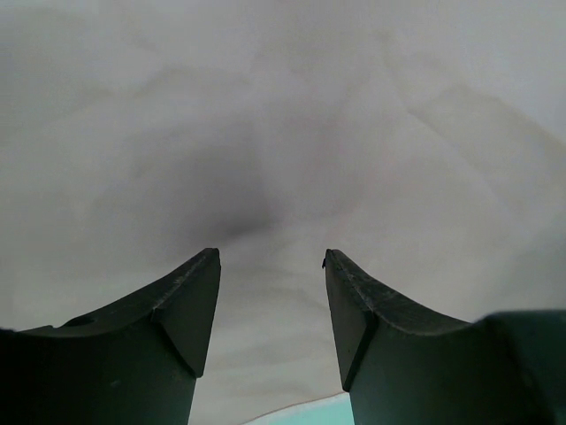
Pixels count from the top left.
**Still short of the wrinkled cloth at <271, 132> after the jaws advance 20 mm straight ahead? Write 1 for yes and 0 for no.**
1

